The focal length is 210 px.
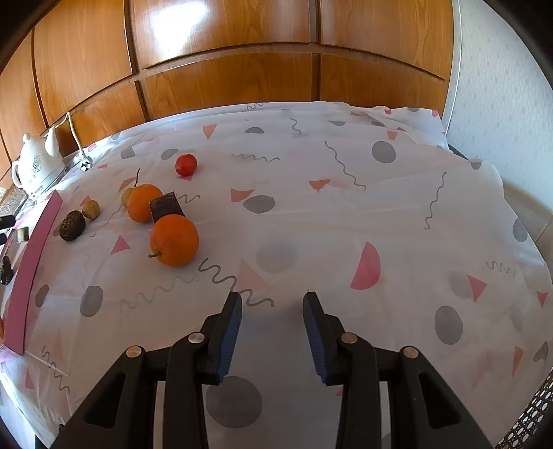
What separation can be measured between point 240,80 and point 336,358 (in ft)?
1.562

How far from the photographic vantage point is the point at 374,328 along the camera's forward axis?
11.5cm

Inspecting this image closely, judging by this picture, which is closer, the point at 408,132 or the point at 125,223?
the point at 125,223

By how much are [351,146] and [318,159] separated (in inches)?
1.80

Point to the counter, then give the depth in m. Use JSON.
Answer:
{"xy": [346, 225], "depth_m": 0.175}

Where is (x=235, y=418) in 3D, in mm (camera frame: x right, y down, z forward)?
(-19, 94, 82)

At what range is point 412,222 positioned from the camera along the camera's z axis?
17.3 cm

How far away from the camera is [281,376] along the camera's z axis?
100 mm

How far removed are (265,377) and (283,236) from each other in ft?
0.349

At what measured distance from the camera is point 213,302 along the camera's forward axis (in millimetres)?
135

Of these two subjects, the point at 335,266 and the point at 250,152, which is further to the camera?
the point at 250,152

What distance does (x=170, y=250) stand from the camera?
138 millimetres

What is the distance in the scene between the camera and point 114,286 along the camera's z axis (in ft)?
0.462

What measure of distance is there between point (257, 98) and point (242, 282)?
0.407 metres

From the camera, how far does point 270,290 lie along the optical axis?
0.139m

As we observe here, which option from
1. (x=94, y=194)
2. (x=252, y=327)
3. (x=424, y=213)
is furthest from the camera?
(x=94, y=194)

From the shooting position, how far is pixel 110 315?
0.404 ft

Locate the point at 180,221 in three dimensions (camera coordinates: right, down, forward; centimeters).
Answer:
(-6.6, -1.4, 14.4)
